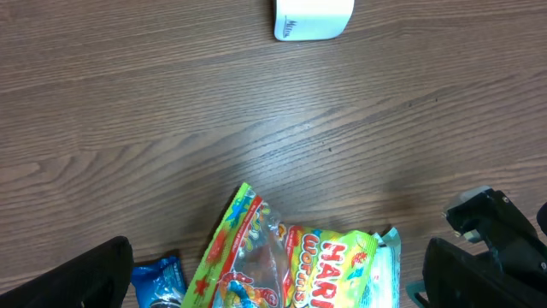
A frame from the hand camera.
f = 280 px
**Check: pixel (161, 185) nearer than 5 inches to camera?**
No.

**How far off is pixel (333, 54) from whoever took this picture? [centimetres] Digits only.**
36.5

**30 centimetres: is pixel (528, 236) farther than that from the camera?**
No.

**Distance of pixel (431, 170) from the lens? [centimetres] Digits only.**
37.2

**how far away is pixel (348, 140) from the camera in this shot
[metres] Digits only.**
0.362

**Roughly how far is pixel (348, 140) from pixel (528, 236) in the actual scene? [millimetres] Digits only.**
198

